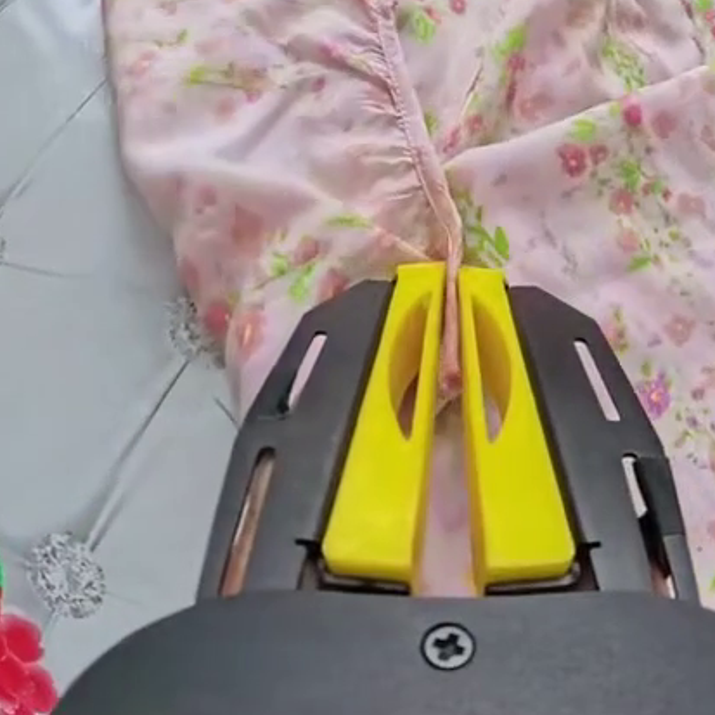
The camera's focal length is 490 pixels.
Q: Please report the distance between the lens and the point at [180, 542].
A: 15.6 centimeters from the camera.
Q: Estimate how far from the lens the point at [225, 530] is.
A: I'd estimate 7.4 centimeters.
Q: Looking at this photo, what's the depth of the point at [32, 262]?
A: Its depth is about 16.7 centimeters.
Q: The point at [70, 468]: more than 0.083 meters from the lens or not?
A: yes
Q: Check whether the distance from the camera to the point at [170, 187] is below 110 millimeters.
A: no
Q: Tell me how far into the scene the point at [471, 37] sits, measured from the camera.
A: Roughly 17.7 centimeters.
